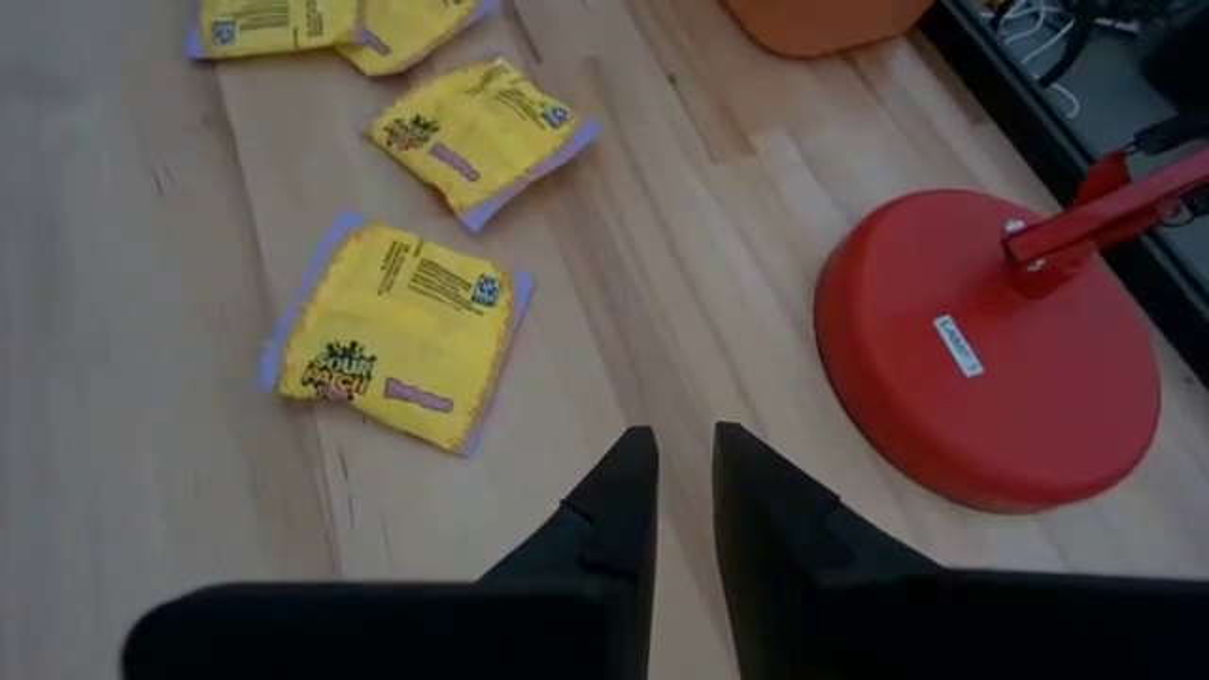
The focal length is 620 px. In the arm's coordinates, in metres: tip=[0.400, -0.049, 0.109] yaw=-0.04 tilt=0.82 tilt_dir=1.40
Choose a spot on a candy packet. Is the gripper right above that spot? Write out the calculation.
Candy packet: at (261, 31)
Going straight down, the gripper lands at: (592, 542)
Gap right in the image ≈ -0.158 m
Gap up in the image ≈ 0.216 m
Image right, in the arm's axes = (cos(yaw), sin(yaw)) = (cos(-0.04), sin(-0.04)) = (0.999, -0.040)
Image up, in the arm's axes = (-sin(yaw), cos(yaw)) = (0.040, 0.999)
Move = gap right × image right + gap up × image up = -0.158 × (0.999, -0.040) + 0.216 × (0.040, 0.999) = (-0.149, 0.222) m
New position = tip + move = (0.400, -0.049) + (-0.149, 0.222) = (0.251, 0.173) m
Distance to move = √((-0.149)² + 0.222²) = 0.267 m
Lined up (within 0.02 m)? 0.267 ≥ 0.02, so no
